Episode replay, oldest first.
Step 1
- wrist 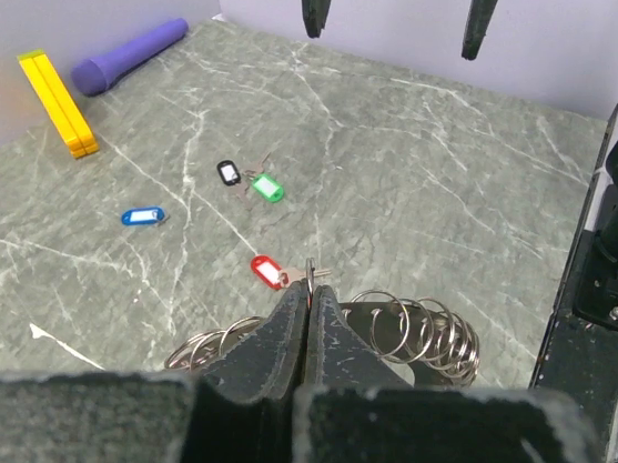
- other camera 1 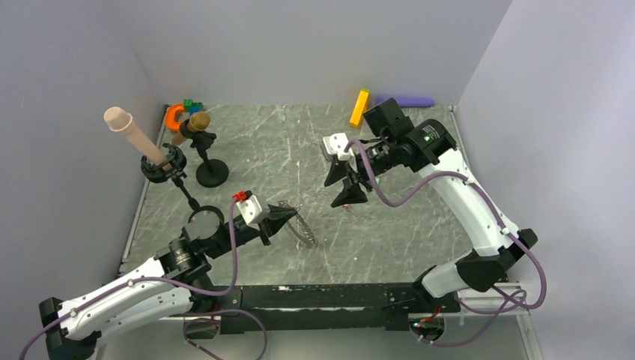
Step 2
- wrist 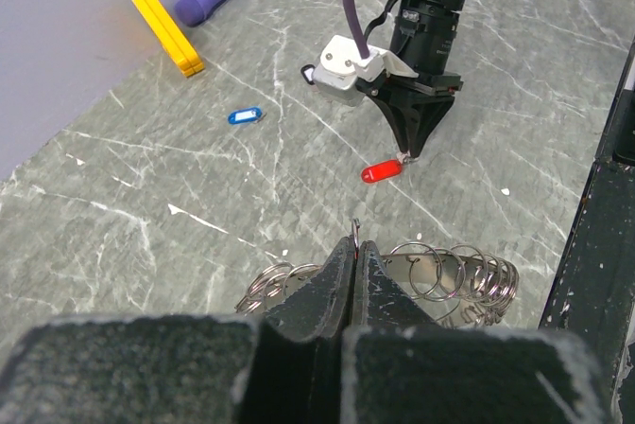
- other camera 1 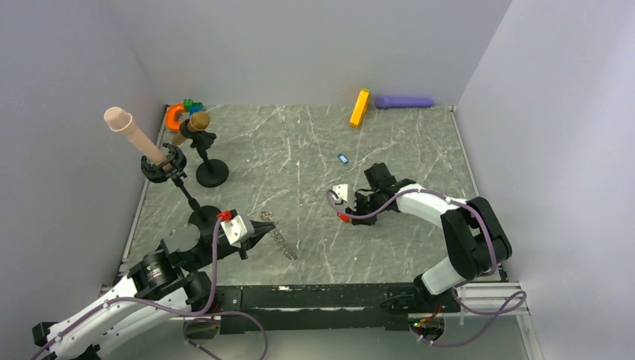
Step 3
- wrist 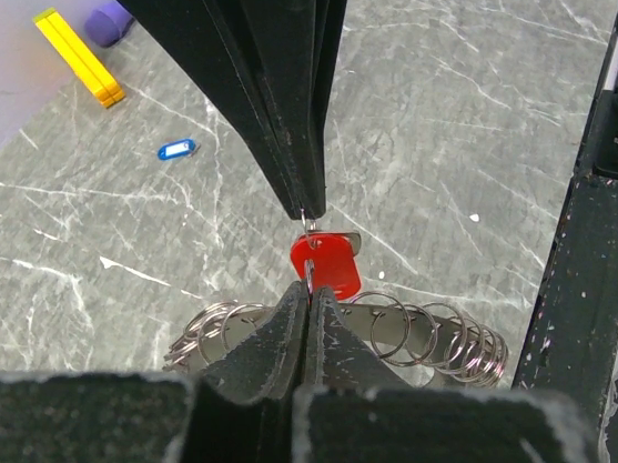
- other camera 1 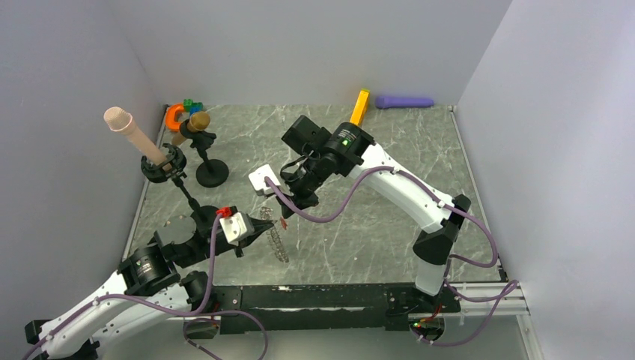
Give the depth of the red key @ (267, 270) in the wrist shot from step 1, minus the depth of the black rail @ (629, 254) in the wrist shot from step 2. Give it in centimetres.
11.4 cm.
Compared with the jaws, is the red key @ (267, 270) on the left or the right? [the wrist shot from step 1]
Left.
